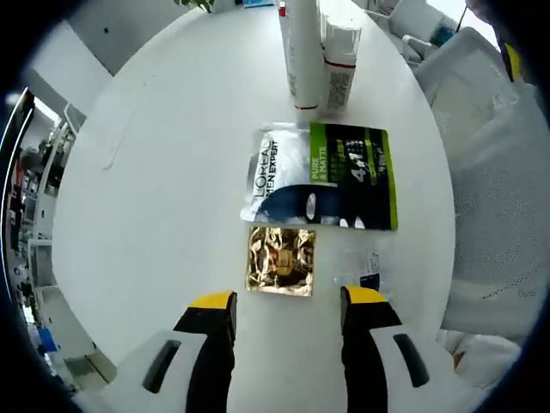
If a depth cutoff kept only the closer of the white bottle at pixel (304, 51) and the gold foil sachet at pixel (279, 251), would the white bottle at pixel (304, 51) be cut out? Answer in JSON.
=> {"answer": "no"}
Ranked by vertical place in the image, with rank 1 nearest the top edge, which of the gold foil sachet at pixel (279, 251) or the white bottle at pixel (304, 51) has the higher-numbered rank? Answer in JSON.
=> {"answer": "the gold foil sachet"}
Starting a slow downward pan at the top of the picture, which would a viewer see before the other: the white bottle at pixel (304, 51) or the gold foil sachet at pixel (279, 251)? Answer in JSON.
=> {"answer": "the white bottle"}
